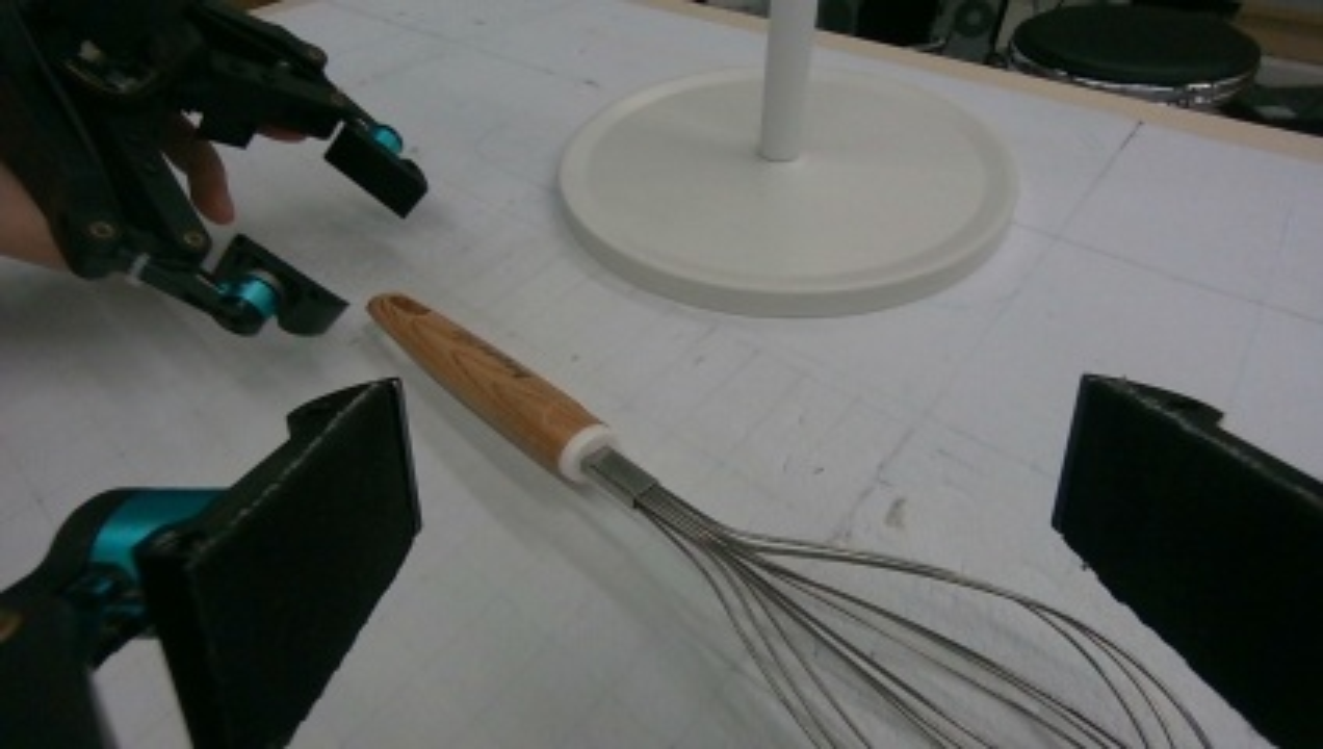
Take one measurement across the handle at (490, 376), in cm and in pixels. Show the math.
Physical span ≈ 1.9 cm
Endpoints: (468, 406), (506, 356)
Apparent span = √((506 − 468)² + (406 − 356)²) = 63 px
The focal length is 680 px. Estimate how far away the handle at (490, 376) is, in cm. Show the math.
Depth = focal length × physical span ÷ apparent span = 680 × 1.9 ÷ 63 = 20.5 cm
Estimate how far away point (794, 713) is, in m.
0.16
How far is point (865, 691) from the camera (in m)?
0.16
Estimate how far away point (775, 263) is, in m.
0.26
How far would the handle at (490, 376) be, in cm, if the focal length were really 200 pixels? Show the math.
Depth = focal length × physical span ÷ apparent span = 200 × 1.9 ÷ 63 = 6.0 cm
